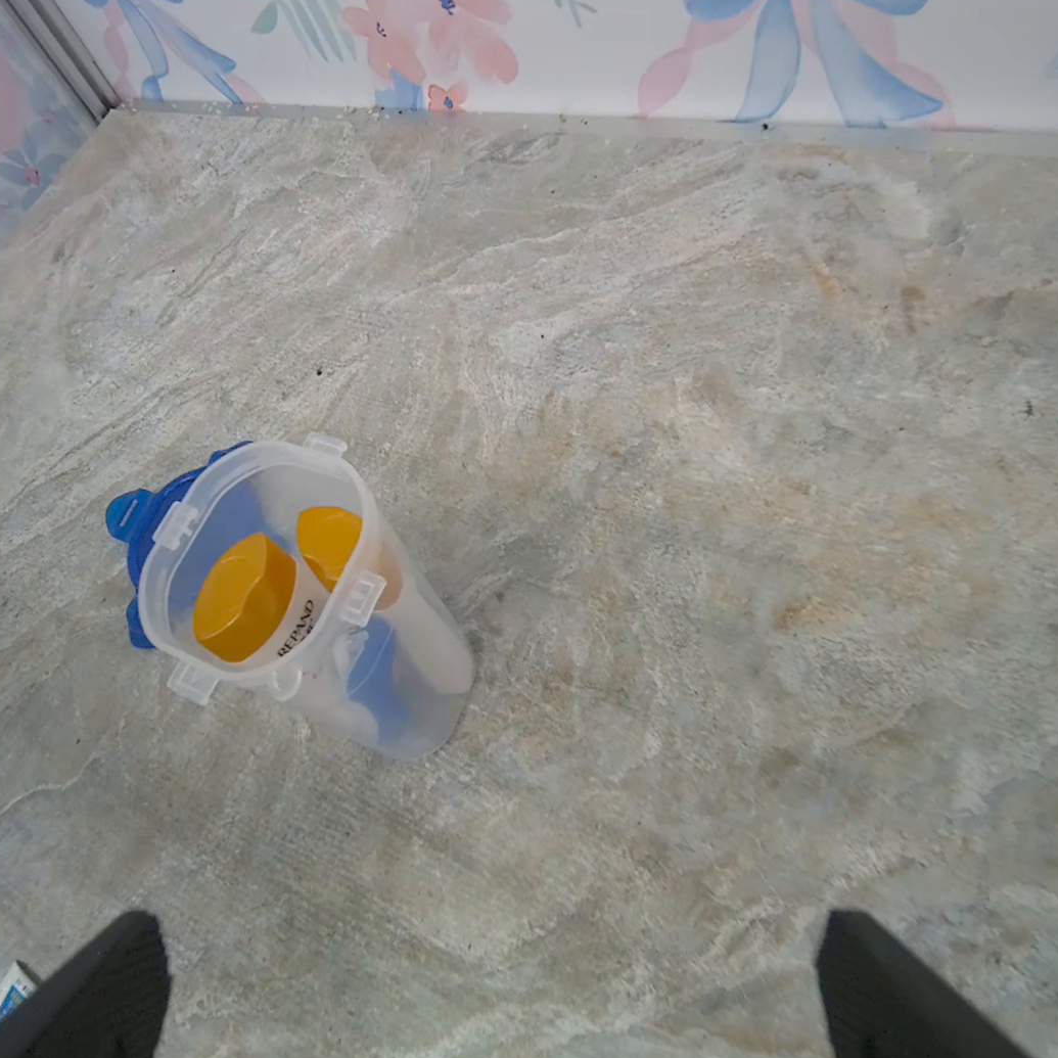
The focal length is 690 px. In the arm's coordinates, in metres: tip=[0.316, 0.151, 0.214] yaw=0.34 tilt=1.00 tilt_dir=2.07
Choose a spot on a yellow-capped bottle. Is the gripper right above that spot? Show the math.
Yellow-capped bottle: at (245, 600)
Going straight down, the gripper lands at: (632, 965)
Gap right in the picture ≈ -0.114 m
Gap up in the picture ≈ 0.101 m
Picture right, in the arm's axes = (cos(yaw), sin(yaw)) = (cos(0.34), sin(0.34)) = (0.943, 0.333)
Picture up, in the arm's axes = (-sin(yaw), cos(yaw)) = (-0.333, 0.943)
Move = gap right × picture right + gap up × picture up = -0.114 × (0.943, 0.333) + 0.101 × (-0.333, 0.943) = (-0.141, 0.057) m
Goal = tip + move = (0.316, 0.151) + (-0.141, 0.057) = (0.175, 0.208) m
Length of the move = √((-0.141)² + 0.057²) = 0.152 m
Lined up (within 0.02 m)? 0.152 ≥ 0.02, so no
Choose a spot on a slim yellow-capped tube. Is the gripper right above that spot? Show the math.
Slim yellow-capped tube: at (328, 542)
Going straight down, the gripper lands at: (632, 965)
Gap right in the picture ≈ -0.085 m
Gap up in the picture ≈ 0.119 m
Picture right, in the arm's axes = (cos(yaw), sin(yaw)) = (cos(0.34), sin(0.34)) = (0.943, 0.333)
Picture up, in the arm's axes = (-sin(yaw), cos(yaw)) = (-0.333, 0.943)
Move = gap right × picture right + gap up × picture up = -0.085 × (0.943, 0.333) + 0.119 × (-0.333, 0.943) = (-0.120, 0.084) m
Goal = tip + move = (0.316, 0.151) + (-0.120, 0.084) = (0.196, 0.235) m
Length of the move = √((-0.120)² + 0.084²) = 0.146 m
Lined up (within 0.02 m)? 0.146 ≥ 0.02, so no
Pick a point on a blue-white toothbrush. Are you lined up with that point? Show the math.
Blue-white toothbrush: at (378, 675)
Going straight down, the gripper lands at: (632, 965)
Gap right in the picture ≈ -0.073 m
Gap up in the picture ≈ 0.081 m
Picture right, in the arm's axes = (cos(yaw), sin(yaw)) = (cos(0.34), sin(0.34)) = (0.943, 0.333)
Picture up, in the arm's axes = (-sin(yaw), cos(yaw)) = (-0.333, 0.943)
Move = gap right × picture right + gap up × picture up = -0.073 × (0.943, 0.333) + 0.081 × (-0.333, 0.943) = (-0.096, 0.052) m
Goal = tip + move = (0.316, 0.151) + (-0.096, 0.052) = (0.220, 0.203) m
Length of the move = √((-0.096)² + 0.052²) = 0.109 m
Lined up (within 0.02 m)? 0.109 ≥ 0.02, so no
